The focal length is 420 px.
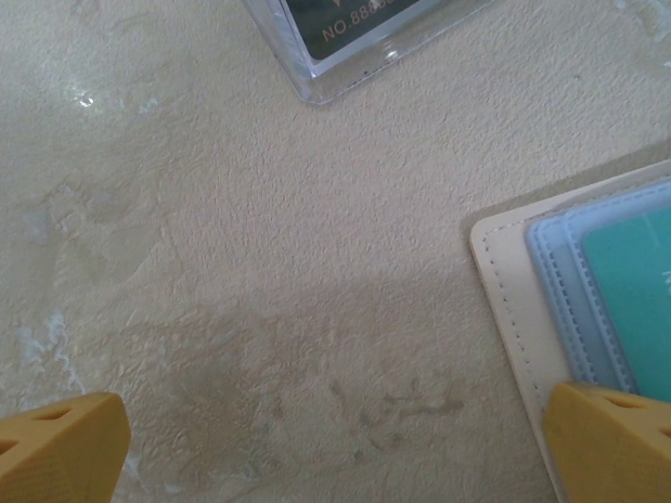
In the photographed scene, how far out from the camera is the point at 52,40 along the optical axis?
0.116 metres

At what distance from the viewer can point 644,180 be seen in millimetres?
99

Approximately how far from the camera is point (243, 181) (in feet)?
0.353

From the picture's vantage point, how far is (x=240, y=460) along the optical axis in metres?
0.103

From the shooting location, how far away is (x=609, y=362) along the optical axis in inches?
3.63

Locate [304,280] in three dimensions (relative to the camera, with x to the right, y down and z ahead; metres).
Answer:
(-0.008, 0.007, 0.104)

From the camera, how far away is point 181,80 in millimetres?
111

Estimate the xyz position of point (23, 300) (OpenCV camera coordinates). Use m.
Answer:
(-0.084, 0.013, 0.111)

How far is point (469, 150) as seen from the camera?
0.103 metres

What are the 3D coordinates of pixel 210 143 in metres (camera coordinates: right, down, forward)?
(-0.032, -0.028, 0.109)

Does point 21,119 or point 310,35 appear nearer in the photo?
point 310,35

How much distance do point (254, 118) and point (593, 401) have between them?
0.322ft

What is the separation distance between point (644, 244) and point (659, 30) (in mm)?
53

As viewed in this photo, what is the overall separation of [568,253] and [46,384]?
0.134 metres

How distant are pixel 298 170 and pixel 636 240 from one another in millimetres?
77

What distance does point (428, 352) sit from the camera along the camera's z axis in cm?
10.0

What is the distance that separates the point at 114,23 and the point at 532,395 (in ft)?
0.473

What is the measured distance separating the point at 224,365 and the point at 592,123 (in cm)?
10.7

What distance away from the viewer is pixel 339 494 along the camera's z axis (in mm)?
100
